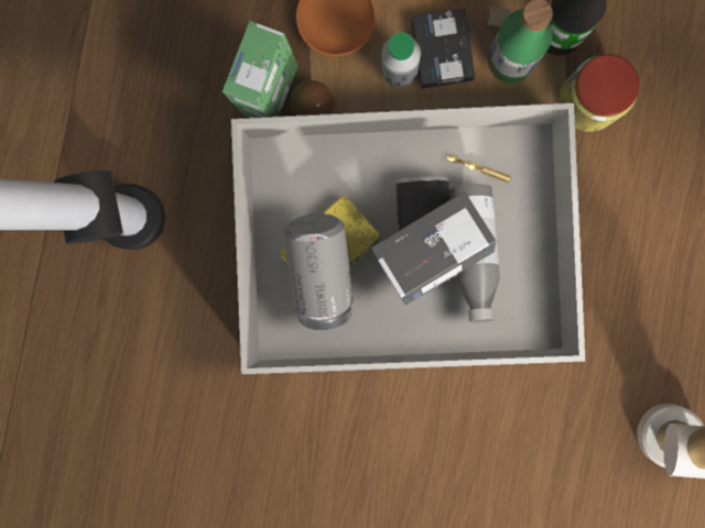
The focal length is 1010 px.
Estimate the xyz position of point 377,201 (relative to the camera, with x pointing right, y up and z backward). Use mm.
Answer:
(32, 80, -1296)

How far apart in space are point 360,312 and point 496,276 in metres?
0.189

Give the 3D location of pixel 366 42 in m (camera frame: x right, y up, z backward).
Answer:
(0.017, 0.281, -1.277)

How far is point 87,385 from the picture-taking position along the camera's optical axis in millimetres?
1311

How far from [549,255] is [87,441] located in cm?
64.3

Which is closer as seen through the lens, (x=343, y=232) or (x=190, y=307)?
(x=343, y=232)

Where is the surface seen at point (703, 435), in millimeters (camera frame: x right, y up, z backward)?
(374, -183, -1076)

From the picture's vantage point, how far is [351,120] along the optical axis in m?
1.192

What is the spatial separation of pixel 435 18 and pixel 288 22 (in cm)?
19.2

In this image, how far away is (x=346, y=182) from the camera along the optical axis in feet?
4.258

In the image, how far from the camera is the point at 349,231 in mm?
1265

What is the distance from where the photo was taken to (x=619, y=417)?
4.220 ft

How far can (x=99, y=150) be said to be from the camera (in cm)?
131.4

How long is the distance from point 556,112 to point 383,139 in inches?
8.90

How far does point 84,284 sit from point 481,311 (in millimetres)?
516

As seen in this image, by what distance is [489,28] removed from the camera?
1283 millimetres

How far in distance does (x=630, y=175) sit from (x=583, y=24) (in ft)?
0.765

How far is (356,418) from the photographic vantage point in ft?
4.259

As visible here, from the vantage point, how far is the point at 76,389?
4.302 feet
